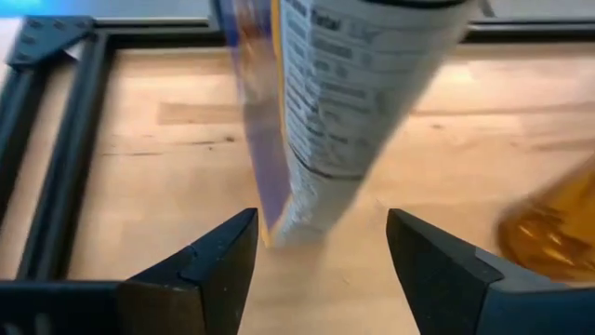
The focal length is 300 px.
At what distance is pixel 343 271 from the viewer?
0.237 meters

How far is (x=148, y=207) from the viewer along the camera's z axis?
0.813ft

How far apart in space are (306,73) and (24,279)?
24.9 centimetres

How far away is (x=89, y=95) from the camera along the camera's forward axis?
0.269m

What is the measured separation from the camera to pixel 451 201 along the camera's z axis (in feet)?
0.878

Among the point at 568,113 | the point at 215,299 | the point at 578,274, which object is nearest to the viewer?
the point at 215,299

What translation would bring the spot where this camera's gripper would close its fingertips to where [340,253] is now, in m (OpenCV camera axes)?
(0.023, 0.048, 0.133)

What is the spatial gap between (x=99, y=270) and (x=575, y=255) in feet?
1.088

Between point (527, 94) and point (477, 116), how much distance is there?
0.244 feet

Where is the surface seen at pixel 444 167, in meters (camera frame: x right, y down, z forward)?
(0.136, -0.002, 0.281)

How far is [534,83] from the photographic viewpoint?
334 millimetres

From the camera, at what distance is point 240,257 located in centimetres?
8.2

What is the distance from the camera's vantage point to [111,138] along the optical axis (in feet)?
0.892

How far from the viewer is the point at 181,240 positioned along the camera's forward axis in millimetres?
238

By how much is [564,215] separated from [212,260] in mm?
222

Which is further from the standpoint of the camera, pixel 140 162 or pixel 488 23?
pixel 488 23

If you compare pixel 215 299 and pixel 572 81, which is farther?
pixel 572 81

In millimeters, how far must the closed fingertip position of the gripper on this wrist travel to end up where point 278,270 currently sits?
140

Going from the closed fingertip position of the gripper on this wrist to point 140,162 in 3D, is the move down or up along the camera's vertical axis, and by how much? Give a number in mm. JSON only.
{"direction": "up", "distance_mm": 26}

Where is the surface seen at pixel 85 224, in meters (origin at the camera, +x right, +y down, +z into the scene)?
(-0.171, 0.043, 0.239)

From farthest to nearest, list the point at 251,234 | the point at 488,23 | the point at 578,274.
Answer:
1. the point at 488,23
2. the point at 578,274
3. the point at 251,234

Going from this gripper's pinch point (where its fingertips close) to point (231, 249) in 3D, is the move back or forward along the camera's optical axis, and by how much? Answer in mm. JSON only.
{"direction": "back", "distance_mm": 35}

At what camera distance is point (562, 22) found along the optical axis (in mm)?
352

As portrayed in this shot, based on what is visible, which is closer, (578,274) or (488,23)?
(578,274)

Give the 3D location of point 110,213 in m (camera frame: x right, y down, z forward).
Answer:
(-0.154, 0.035, 0.243)

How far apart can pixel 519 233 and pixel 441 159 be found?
8.8 centimetres

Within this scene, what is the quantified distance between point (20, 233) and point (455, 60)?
17.28 inches
